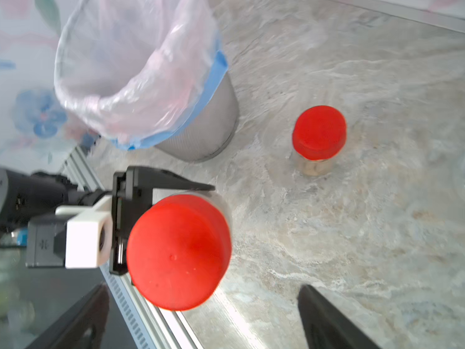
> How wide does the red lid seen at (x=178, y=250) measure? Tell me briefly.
Best guess: 6.0 cm.
